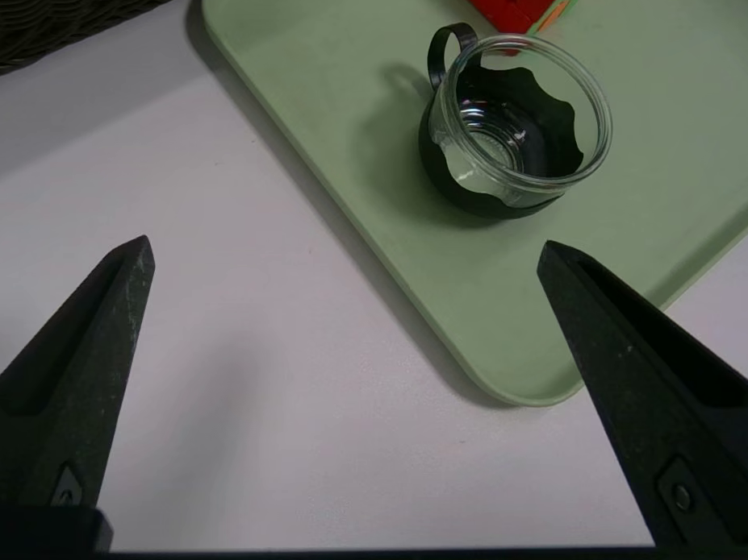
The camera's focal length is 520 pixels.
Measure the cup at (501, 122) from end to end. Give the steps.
True size ≈ 8.0 cm
Endpoints: (424, 114), (611, 135)
Size in pixels = sqrt((611 - 424)^2 + (135 - 114)^2) = 188 px
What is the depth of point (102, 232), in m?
0.23
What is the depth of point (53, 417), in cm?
7.3
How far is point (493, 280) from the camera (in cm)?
24.5
